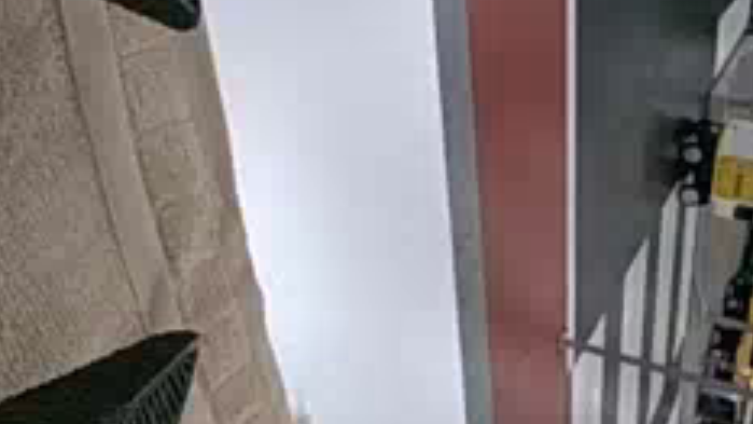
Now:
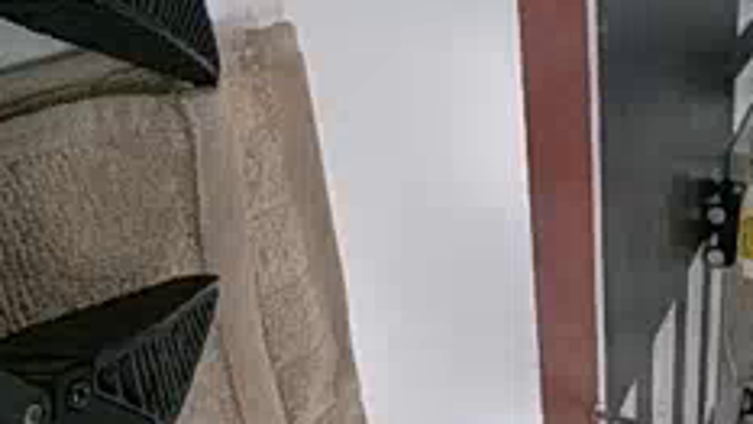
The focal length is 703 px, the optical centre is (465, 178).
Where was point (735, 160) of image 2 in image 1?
[714, 100]
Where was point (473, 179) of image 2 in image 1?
[377, 57]
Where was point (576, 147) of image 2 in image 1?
[552, 79]
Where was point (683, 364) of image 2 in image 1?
[654, 298]
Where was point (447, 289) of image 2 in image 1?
[348, 161]
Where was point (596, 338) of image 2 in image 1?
[567, 269]
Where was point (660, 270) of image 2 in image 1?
[634, 206]
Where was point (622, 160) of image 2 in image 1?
[598, 95]
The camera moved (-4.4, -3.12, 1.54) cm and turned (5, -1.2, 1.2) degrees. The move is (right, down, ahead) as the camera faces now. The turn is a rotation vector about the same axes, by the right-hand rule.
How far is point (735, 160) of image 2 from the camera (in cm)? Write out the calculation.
Match in image 1: (714, 100)
Lens distortion: small
With the camera's turn undone = (714, 100) rotated by (-5, 1.2, -1.2) degrees = (728, 156)
Shift in x = 728 - 735 = -7 px, too small to triangulate
Depth by eye ~ 629.9 cm
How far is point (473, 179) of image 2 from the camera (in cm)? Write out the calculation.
Match in image 1: (377, 57)
Lens distortion: small
With the camera's turn undone = (377, 57) rotated by (-5, 1.2, -1.2) degrees = (391, 121)
Shift in x = 391 - 473 = -82 px
Pixels from centre = 391 - 465 = -74 px
Depth = (focal length * move right - pixels from centre * move ahead) / shift = (703 * (-4.4) - (-74) * 1.54) / (-82) = (-3093.2 - (-113.96)) / (-82) = -2979.24 / (-82) = 36.3 cm
